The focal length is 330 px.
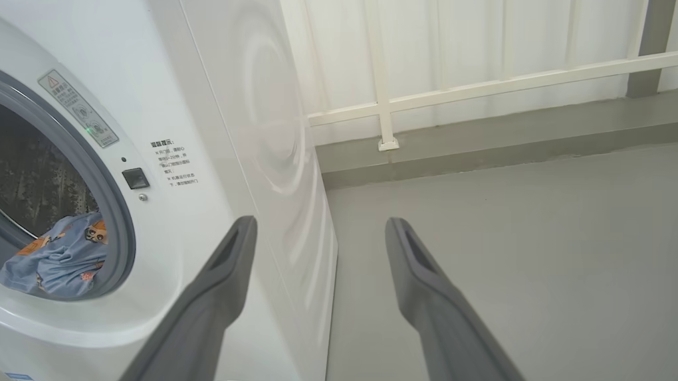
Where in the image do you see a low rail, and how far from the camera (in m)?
(487, 89), 1.147 m

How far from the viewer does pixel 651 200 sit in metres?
0.839

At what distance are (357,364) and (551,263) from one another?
1.543ft

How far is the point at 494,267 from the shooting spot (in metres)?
0.753

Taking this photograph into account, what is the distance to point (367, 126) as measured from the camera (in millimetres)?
1315

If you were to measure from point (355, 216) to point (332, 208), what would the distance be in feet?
0.343

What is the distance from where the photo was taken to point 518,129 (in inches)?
46.15

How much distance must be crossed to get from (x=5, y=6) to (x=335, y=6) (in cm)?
104.2

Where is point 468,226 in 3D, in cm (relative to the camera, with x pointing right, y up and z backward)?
(33.9, -9.4, -89.4)

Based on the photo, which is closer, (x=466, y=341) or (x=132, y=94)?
(x=466, y=341)

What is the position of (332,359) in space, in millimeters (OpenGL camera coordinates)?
(-15, -323, -617)

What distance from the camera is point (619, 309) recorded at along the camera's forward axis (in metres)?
0.608

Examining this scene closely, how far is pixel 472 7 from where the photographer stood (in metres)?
1.088

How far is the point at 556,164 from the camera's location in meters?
1.068

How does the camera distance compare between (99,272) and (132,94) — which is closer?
(132,94)

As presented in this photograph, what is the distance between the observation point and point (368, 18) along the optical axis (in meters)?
1.043

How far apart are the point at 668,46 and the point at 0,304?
5.791ft

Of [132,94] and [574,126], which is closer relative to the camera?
[132,94]
